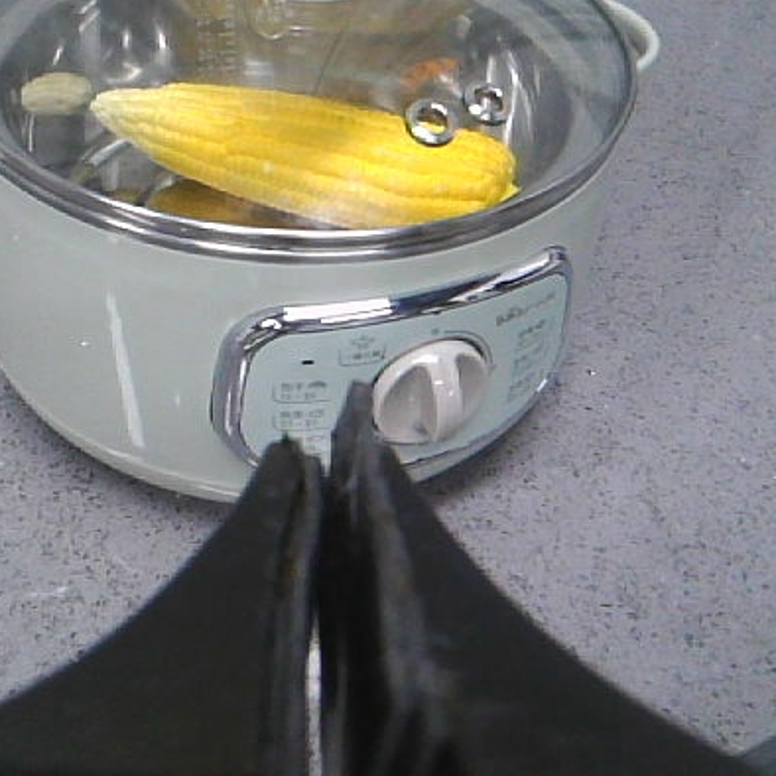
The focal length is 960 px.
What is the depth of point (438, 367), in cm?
28.5
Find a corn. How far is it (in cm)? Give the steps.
Pixel: (312, 156)
Edges: (289, 211), (314, 97)
Span in the image = √((314 - 289)² + (211 - 97)²) = 117 px
Real span ≈ 4.8 cm
Depth = focal length × real span / span in the image = 960 × 4.8 / 117 = 39.4 cm
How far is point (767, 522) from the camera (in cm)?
37.0
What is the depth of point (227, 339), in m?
0.28
